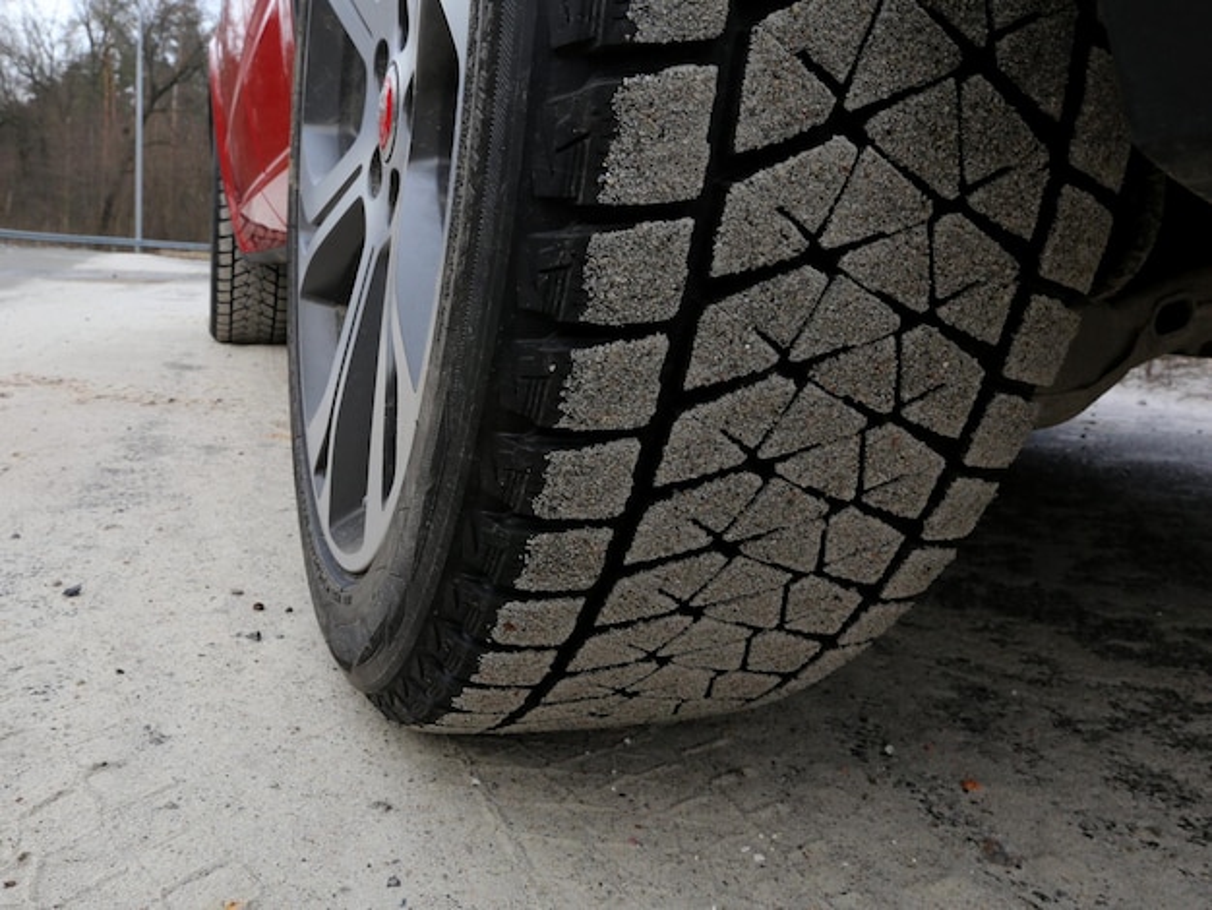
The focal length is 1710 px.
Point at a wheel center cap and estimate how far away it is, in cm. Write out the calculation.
Position in the image: (390, 113)
Endpoints: (386, 157), (392, 64)
Span in pixels = √((392 − 386)² + (157 − 64)²) = 93 px
Physical span ≈ 6.5 cm
Distance from the camera = focal length × physical span ÷ span in pixels = 1710 × 6.5 ÷ 93 = 119.5 cm
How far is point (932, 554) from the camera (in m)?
1.021
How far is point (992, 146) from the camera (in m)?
0.911
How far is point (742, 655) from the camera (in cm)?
104.6
